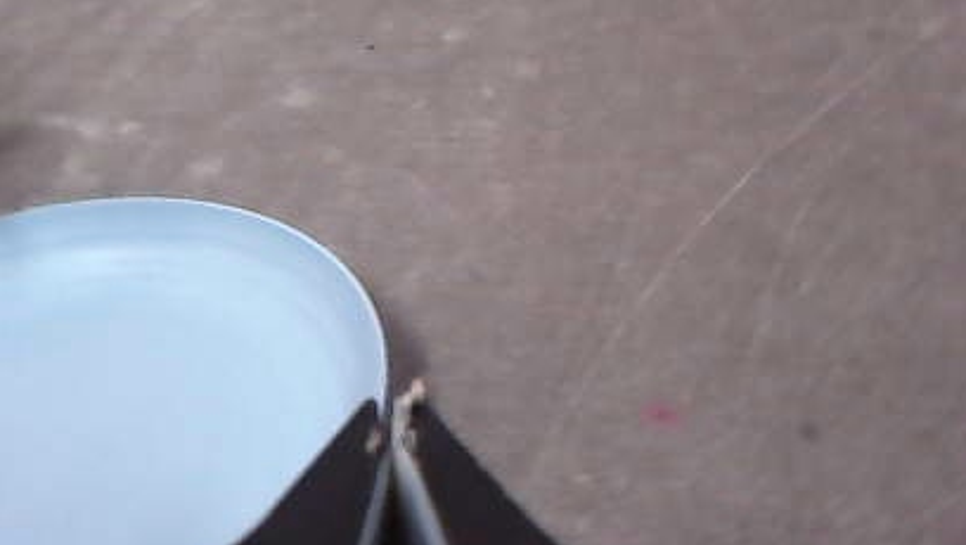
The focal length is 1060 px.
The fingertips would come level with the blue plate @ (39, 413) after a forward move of 157 mm.
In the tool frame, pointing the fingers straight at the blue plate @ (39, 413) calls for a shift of 103 mm left and 94 mm down.
